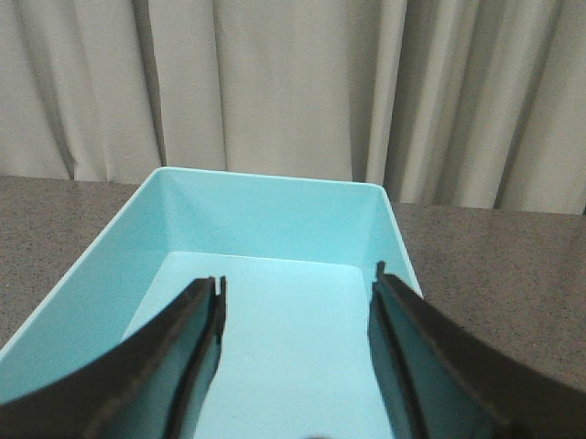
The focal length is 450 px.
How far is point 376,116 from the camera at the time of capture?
62.2 centimetres

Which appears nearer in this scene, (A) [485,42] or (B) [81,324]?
(B) [81,324]

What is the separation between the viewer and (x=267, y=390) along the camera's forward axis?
35.0cm

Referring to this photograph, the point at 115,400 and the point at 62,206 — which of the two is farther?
the point at 62,206

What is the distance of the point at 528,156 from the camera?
0.672 m

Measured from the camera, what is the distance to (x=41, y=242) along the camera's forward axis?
0.518 metres

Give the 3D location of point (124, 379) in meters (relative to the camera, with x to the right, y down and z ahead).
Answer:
(-0.026, 0.028, 0.071)

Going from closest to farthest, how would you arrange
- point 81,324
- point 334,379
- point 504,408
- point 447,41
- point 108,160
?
point 504,408, point 81,324, point 334,379, point 447,41, point 108,160

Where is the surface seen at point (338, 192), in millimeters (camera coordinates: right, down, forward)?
(47, -7, 471)

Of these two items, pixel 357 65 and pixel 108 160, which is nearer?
pixel 357 65

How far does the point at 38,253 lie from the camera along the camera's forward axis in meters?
0.497

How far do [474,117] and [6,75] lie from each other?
64.2cm

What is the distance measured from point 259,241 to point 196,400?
40.5cm

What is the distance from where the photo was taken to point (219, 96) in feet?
1.992

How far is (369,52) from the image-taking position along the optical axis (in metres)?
0.598

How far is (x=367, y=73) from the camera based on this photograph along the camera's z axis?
0.609 metres

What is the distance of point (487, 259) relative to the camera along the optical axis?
551 mm

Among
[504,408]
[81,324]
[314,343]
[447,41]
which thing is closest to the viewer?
[504,408]

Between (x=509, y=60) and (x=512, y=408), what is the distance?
2.061 feet

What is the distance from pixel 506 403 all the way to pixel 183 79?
22.85 inches

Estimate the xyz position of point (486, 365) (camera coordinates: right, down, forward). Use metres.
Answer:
(0.031, 0.027, 0.074)

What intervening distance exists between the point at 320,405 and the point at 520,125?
1.701ft

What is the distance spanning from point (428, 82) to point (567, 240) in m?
0.280
